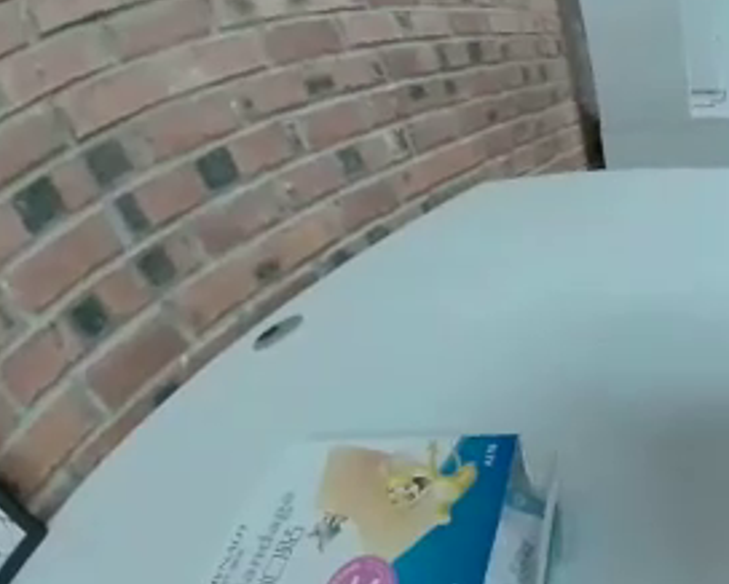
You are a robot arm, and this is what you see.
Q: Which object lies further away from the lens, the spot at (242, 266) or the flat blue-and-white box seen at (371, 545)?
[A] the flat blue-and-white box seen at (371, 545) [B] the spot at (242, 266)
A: [B] the spot at (242, 266)
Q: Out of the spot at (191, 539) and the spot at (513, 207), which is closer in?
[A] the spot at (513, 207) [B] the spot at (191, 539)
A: [B] the spot at (191, 539)
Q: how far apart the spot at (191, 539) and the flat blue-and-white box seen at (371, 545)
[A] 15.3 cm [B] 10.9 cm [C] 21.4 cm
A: [A] 15.3 cm
